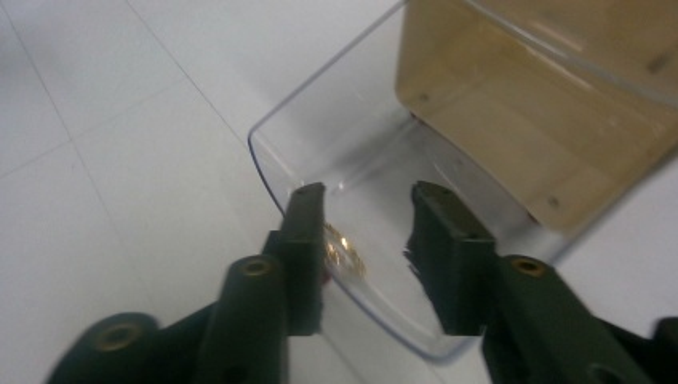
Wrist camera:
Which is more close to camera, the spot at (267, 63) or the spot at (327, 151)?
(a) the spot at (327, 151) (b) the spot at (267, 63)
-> a
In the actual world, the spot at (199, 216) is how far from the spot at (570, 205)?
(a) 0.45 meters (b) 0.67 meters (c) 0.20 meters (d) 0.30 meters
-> c
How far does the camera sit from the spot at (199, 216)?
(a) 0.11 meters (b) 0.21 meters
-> b
